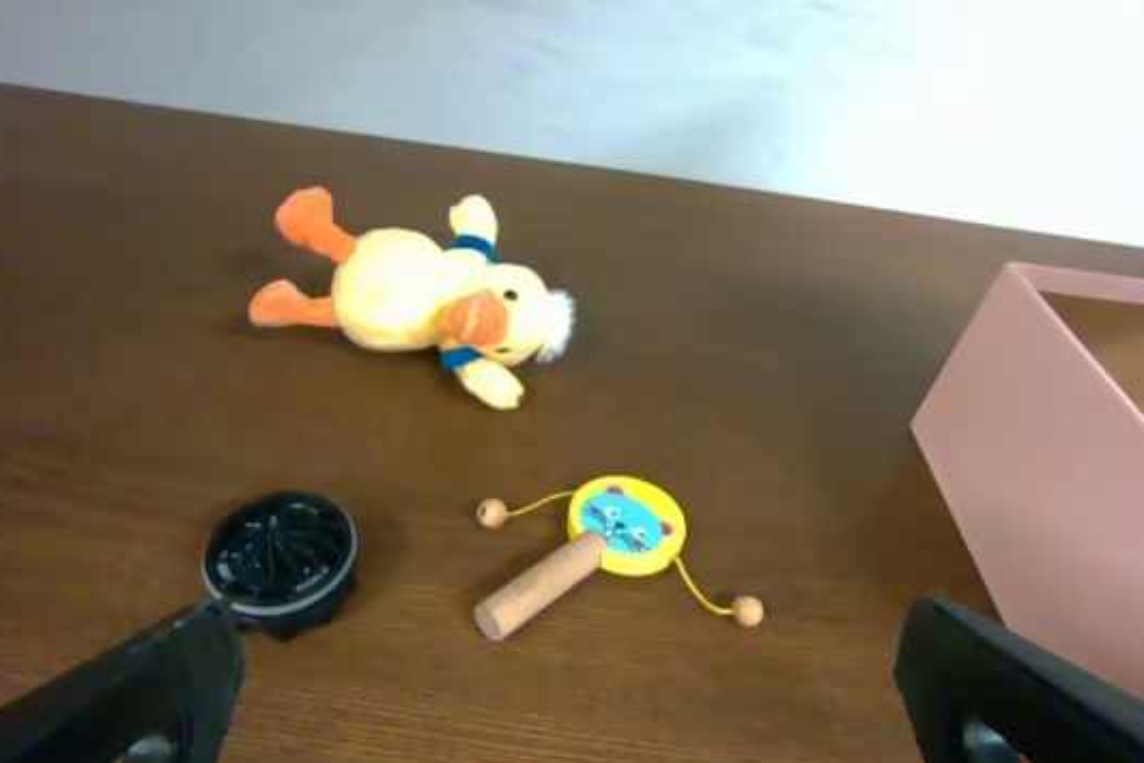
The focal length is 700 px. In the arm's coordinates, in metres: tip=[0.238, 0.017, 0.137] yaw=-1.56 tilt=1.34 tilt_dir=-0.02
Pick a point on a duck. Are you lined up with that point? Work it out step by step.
Duck: at (422, 297)
Spot straight below the gripper: below the image
Error right in the image ≈ -0.060 m
Error up in the image ≈ 0.237 m
Image right, in the arm's axes = (cos(yaw), sin(yaw)) = (cos(-1.56), sin(-1.56)) = (0.011, -1.000)
Image up, in the arm's axes = (-sin(yaw), cos(yaw)) = (1.000, 0.011)
Move = error right * image right + error up * image up = -0.060 * (0.011, -1.000) + 0.237 * (1.000, 0.011) = (0.236, 0.063) m
Target = tip + move = (0.238, 0.017) + (0.236, 0.063) = (0.474, 0.080) m
Length of the move = sqrt(0.236^2 + 0.063^2) = 0.244 m
Lined up (within 0.02 m)? 0.244 >= 0.02, so no
